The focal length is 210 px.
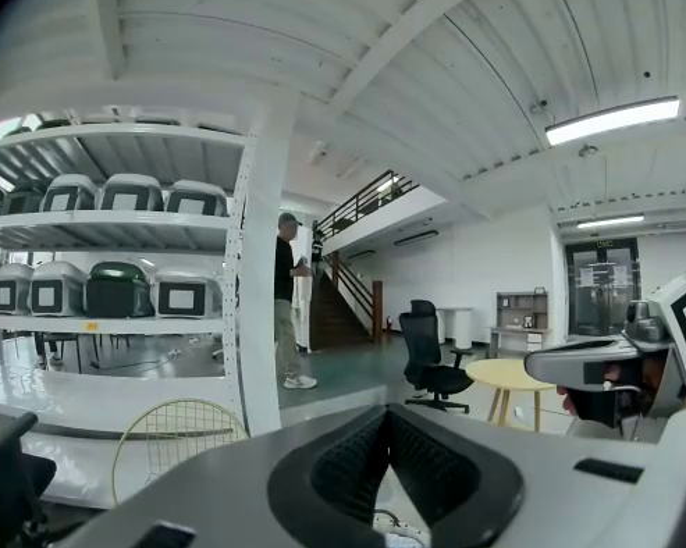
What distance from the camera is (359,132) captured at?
1.864 m

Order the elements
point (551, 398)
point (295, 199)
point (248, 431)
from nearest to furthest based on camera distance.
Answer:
point (248, 431) → point (551, 398) → point (295, 199)

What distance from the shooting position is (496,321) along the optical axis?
2956 mm

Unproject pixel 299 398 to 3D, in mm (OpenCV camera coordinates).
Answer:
(-397, 1039, 1611)

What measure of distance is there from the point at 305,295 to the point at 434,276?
275.9cm

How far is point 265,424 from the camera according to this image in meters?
1.189

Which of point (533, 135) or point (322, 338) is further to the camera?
point (322, 338)

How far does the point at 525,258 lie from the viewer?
267.2 cm

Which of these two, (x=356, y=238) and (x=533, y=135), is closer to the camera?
(x=533, y=135)

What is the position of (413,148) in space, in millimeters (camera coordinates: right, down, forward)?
(759, -1474, 2175)

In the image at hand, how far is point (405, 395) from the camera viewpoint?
6.373 ft

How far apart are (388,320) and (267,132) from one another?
16.305 feet

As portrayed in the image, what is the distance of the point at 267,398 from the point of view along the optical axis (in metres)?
1.236

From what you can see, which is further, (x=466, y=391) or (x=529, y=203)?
(x=529, y=203)

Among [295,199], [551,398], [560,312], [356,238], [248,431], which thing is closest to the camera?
[248,431]

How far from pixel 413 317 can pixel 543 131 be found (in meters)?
2.399

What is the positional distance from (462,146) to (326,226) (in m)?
5.592

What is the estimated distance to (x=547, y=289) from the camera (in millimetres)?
2299

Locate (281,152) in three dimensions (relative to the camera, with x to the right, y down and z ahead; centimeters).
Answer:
(-47.5, -90.9, 149.7)

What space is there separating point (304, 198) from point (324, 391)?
750.7 centimetres

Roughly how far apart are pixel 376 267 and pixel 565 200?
15.886 feet

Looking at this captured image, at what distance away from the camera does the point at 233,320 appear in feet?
2.725

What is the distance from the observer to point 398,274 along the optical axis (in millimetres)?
5299
